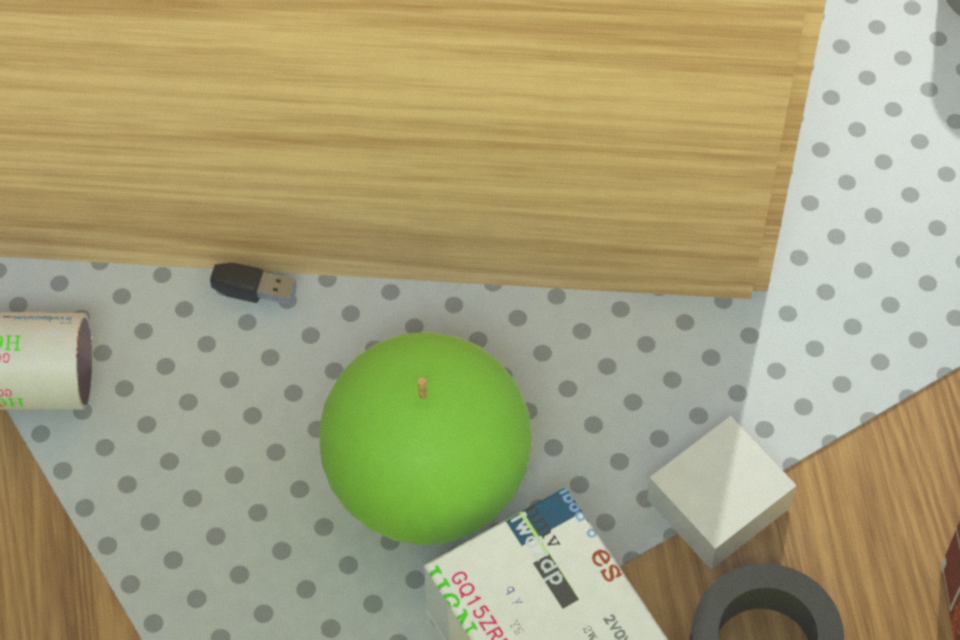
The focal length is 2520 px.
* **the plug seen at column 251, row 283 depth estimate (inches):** 34.5
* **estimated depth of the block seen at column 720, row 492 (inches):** 32.7
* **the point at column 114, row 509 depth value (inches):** 33.4
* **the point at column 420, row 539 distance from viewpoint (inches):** 32.0
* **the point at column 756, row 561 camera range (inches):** 33.1
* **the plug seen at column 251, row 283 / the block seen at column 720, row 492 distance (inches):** 7.1
